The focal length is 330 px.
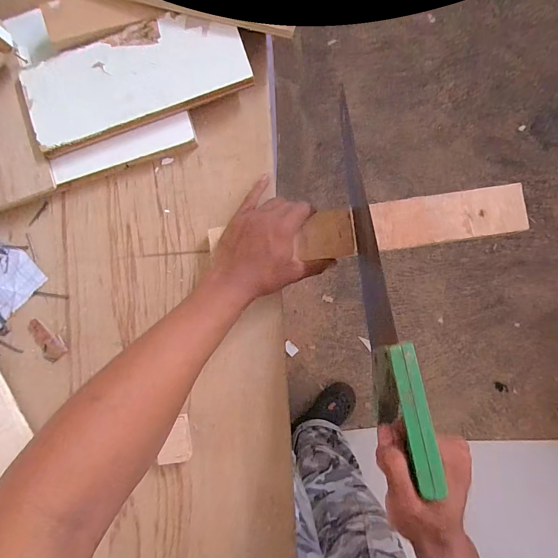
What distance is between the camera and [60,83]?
1.357ft

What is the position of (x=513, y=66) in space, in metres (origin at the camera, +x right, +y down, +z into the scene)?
(0.787, -0.711, 1.124)

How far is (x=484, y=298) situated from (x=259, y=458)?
3.485 ft

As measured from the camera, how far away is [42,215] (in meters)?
0.448

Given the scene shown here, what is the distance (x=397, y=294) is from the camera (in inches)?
45.23

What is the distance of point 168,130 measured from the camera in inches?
16.92

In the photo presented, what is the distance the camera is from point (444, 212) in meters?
0.400

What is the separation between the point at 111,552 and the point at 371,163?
3.878 feet

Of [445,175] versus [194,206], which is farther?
[445,175]

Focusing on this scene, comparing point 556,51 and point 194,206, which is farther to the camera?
point 556,51

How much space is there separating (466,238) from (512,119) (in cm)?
107.1

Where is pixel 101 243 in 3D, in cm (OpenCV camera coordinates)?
(-23.5, -4.7, 44.0)

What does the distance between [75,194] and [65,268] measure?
100 mm

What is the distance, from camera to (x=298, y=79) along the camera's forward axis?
116.3 cm

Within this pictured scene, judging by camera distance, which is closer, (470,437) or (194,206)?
(194,206)

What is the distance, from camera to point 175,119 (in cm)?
42.7

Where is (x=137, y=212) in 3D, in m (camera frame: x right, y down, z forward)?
(-0.188, -0.089, 0.442)

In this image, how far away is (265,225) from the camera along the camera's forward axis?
37.9 centimetres

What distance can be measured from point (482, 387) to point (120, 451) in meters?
1.235

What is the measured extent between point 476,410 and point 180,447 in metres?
1.083

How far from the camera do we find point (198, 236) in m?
0.437
